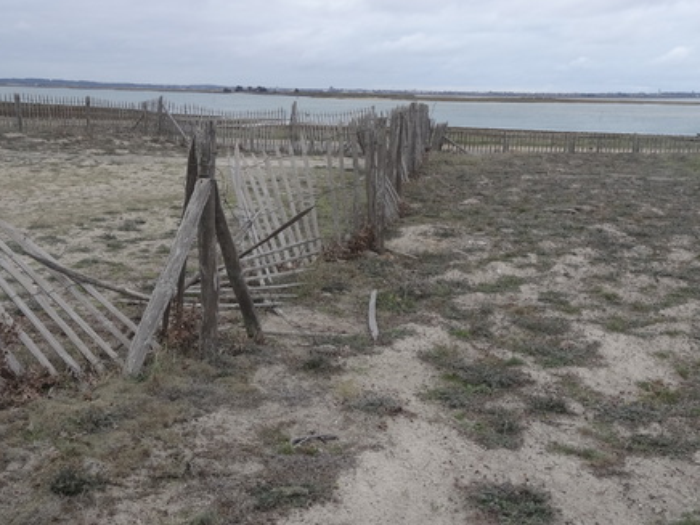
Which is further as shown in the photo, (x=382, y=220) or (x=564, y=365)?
(x=382, y=220)

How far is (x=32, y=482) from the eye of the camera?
10.0 ft

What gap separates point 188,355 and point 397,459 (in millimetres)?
1673

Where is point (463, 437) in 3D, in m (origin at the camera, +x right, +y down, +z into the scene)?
(0.60, 0.94, 3.83)

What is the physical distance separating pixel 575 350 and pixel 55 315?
358cm

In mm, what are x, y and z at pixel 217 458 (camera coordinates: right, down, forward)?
(-646, 951, 3417)

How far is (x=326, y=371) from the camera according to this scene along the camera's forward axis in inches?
181

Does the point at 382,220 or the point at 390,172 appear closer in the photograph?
the point at 382,220

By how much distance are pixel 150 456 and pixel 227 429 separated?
0.48m

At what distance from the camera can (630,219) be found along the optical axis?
9.87 metres

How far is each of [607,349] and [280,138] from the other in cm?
1698

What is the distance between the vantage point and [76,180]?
12.7 metres

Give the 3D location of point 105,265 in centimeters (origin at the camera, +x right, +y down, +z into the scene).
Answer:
(-245, 3, 689)

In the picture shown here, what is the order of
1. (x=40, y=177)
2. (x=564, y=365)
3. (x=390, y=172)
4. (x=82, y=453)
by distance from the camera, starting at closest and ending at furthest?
(x=82, y=453), (x=564, y=365), (x=390, y=172), (x=40, y=177)

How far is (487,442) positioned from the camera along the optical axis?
149 inches

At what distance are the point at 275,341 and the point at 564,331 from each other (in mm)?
2259

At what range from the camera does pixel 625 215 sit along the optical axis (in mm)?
10104

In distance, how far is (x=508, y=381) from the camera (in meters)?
4.55

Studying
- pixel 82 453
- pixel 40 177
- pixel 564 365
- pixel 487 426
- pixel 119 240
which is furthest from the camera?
pixel 40 177

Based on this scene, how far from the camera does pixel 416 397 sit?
169 inches

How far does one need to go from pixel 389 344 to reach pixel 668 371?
6.21ft

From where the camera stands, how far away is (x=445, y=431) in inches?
153

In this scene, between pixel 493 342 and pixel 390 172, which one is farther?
pixel 390 172
